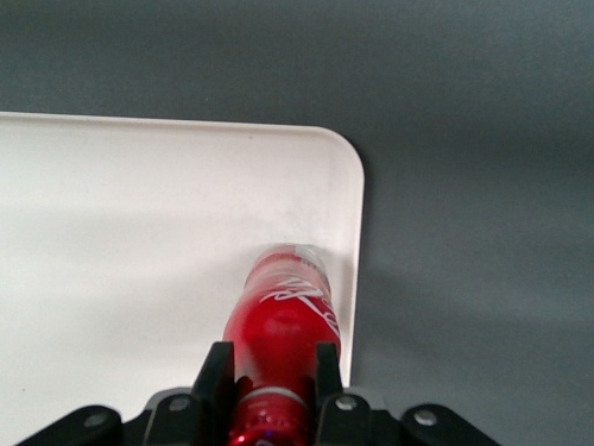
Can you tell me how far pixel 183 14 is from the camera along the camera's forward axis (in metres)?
0.307

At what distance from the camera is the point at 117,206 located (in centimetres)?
32.2

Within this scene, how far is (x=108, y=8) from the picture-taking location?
1.017 ft

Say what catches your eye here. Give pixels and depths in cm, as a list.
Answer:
- coke bottle (277, 355): 15.1 cm

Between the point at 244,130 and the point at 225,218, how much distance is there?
0.203ft

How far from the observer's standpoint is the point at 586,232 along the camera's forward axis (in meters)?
0.304

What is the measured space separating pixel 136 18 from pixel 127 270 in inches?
6.91

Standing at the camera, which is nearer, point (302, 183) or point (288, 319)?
point (288, 319)

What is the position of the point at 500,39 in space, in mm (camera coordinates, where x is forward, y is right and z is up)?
(296, 134, 120)

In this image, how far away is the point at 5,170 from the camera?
1.067 ft

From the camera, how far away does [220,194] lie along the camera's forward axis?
316mm

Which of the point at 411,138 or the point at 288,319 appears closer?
the point at 288,319

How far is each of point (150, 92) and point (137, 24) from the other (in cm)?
4.7

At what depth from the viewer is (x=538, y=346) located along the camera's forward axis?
0.313 metres

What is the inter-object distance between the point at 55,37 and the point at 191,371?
254 mm

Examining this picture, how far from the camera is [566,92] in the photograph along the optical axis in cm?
29.6

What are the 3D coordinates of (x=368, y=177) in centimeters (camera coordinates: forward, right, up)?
(30.9, 4.8, 3.1)

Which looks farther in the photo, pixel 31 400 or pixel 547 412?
pixel 31 400
